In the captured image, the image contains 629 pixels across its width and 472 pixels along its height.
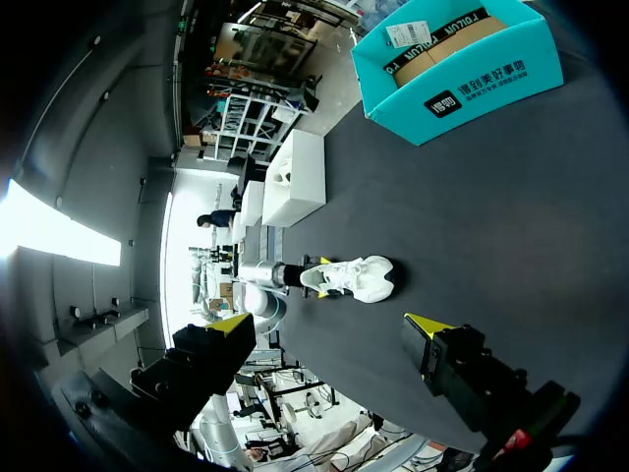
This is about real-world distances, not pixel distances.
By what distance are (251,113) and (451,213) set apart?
14.768ft

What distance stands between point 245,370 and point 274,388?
2.787 metres

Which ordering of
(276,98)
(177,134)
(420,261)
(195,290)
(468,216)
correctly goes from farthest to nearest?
(177,134) > (276,98) > (195,290) > (420,261) > (468,216)

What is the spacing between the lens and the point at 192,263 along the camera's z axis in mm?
1512

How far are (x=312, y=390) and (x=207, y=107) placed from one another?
15.247 ft

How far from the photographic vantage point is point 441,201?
0.353 meters

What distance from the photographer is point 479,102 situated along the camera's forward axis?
22.4 cm

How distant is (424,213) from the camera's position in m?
0.388

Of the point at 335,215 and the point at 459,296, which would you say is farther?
the point at 335,215

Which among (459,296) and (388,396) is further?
(388,396)

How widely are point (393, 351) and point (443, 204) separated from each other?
344 millimetres

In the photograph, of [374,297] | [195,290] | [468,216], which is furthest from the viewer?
[195,290]

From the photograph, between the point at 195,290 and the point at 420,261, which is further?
the point at 195,290

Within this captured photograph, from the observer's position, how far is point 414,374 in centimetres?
35.7

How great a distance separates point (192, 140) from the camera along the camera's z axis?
357.3 cm

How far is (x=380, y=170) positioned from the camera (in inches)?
19.78

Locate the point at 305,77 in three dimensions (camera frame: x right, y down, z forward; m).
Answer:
(-0.527, -3.587, 3.421)

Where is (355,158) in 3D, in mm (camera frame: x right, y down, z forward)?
(80, -257, 598)

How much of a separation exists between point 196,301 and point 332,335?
1.320 m

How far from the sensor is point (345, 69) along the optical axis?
2137mm

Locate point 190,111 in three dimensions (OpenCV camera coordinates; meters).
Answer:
(-2.372, -2.222, 2.388)

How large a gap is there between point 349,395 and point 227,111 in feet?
13.179

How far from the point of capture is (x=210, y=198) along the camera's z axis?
167.84 inches
